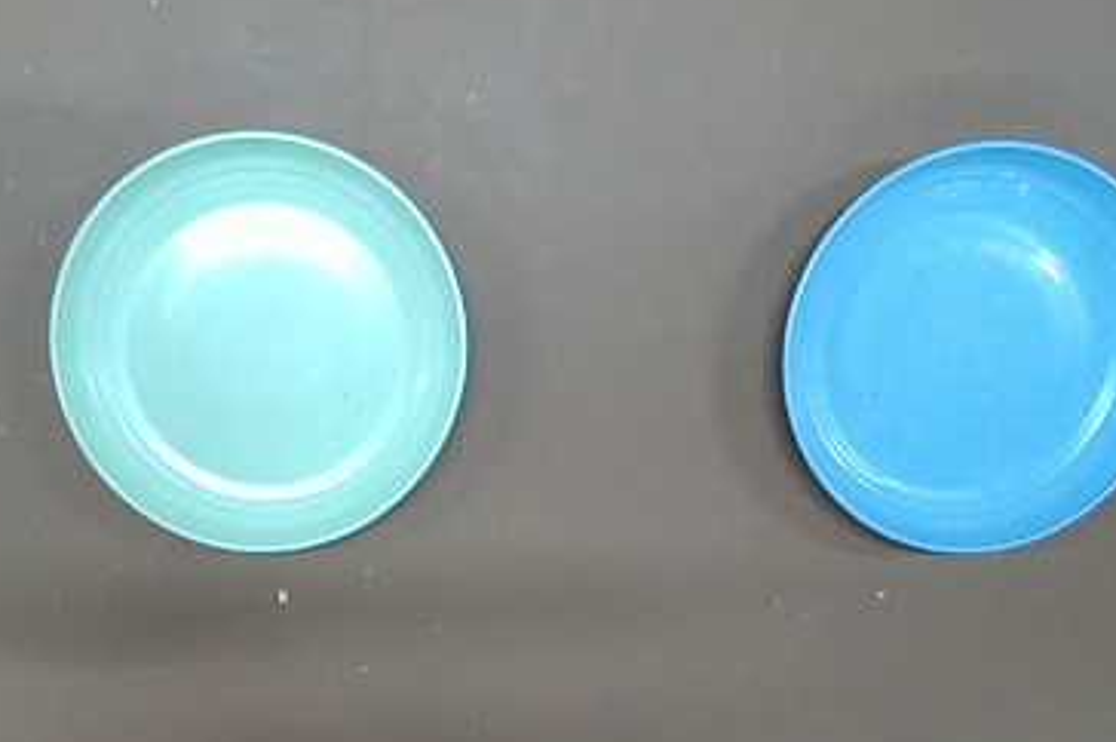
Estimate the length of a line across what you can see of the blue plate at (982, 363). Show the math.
True span ≈ 19.6 cm
Opposite edges: (985, 145), (985, 550)
Span in pixels = 550 − 145 = 405 px
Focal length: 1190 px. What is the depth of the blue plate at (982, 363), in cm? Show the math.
Distance from the camera = focal length × true span ÷ span in pixels = 1190 × 19.6 ÷ 405 = 57.6 cm
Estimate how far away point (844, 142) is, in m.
0.57
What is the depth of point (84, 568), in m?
0.61
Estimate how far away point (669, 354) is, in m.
0.59
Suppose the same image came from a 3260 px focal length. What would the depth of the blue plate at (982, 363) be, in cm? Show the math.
Distance from the camera = focal length × true span ÷ span in pixels = 3260 × 19.6 ÷ 405 = 157.8 cm
